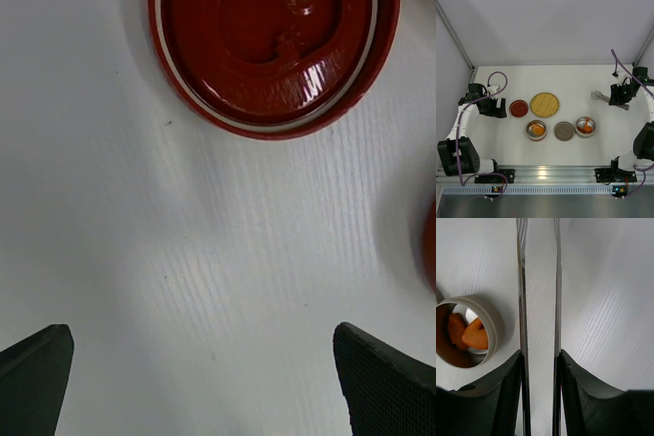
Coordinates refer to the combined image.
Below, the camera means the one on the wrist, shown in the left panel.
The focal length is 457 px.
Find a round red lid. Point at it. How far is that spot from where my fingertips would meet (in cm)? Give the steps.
Where the fingertips would meet: at (199, 336), depth ~ 14.9 cm
Round red lid: at (271, 42), depth ~ 21.8 cm
Forward = object depth - fingertip depth = 21.8 - 14.9 = 6.9 cm
Right of the fingertips ~ 3.5 cm
Down from the fingertips ~ -13.2 cm
Distance = sqrt(forward**2 + right**2 + down**2) = sqrt(6.9**2 + 3.5**2 + (-13.2)**2) = 15.3 cm
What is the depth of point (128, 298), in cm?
25.4
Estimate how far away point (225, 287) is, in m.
0.261
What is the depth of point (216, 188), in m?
0.242
